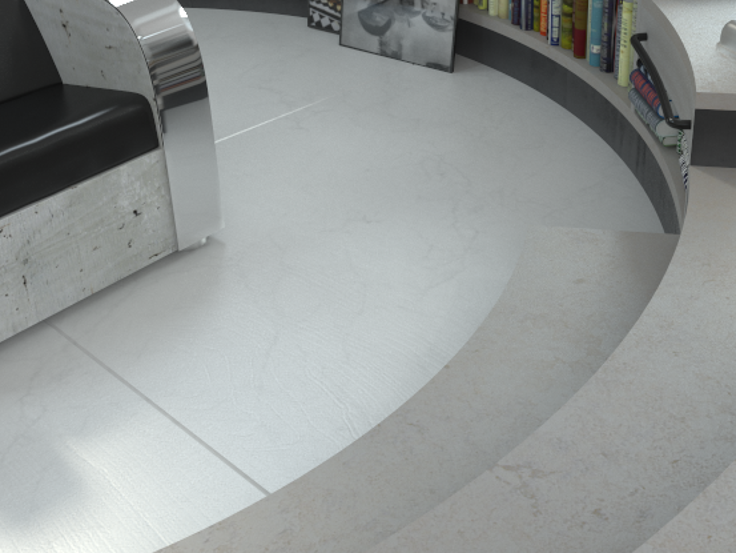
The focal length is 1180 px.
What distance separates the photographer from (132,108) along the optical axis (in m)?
2.71

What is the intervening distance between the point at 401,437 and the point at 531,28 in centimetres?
203

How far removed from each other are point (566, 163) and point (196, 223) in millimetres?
1071

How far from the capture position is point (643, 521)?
1.64 metres

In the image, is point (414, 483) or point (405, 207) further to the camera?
point (405, 207)

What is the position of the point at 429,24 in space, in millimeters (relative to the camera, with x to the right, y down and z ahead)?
(205, -842, 3897)

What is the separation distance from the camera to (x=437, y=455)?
204 centimetres

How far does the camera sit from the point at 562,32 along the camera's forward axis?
3562 mm

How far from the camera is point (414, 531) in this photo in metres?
1.65

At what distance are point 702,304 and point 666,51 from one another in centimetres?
99

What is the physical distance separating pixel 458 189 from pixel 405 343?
2.37 feet

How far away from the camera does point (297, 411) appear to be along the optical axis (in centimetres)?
243

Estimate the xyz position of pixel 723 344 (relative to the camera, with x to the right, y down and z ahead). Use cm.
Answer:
(60, 11, 197)

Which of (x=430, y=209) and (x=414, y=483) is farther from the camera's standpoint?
(x=430, y=209)

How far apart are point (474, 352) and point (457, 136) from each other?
1.33 meters

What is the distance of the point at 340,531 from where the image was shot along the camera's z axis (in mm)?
1897

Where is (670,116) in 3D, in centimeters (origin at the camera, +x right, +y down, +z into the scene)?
(66, -35, 255)

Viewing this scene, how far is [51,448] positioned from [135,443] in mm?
163

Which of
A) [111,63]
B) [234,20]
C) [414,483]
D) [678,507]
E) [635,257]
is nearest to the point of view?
[678,507]

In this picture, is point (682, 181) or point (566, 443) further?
point (682, 181)

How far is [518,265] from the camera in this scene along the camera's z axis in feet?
8.32

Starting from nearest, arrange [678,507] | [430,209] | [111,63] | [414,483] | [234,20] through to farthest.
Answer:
[678,507], [414,483], [111,63], [430,209], [234,20]

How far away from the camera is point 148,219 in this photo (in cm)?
283
